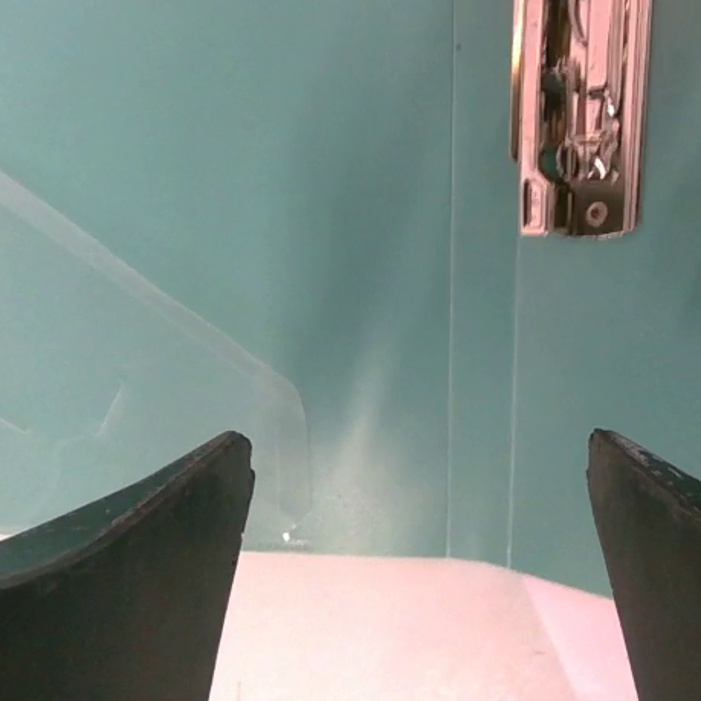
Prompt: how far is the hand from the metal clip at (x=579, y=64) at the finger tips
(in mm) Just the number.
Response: 105

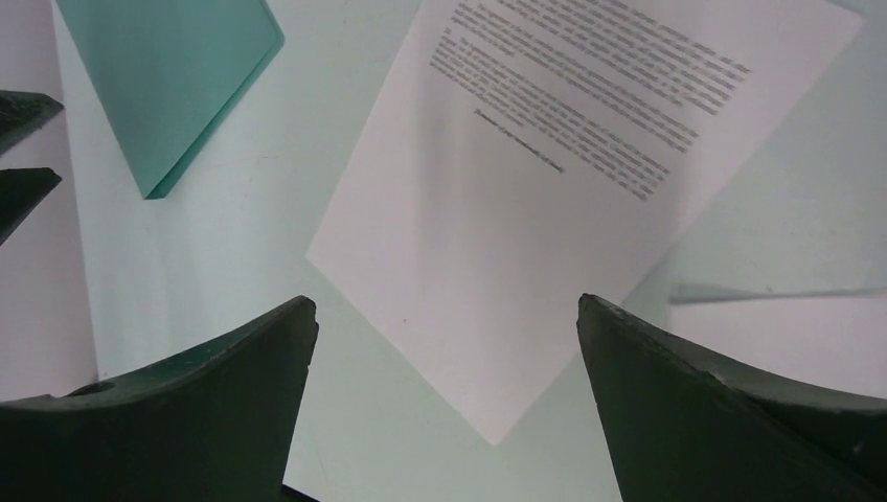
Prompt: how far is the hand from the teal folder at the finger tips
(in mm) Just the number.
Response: 426

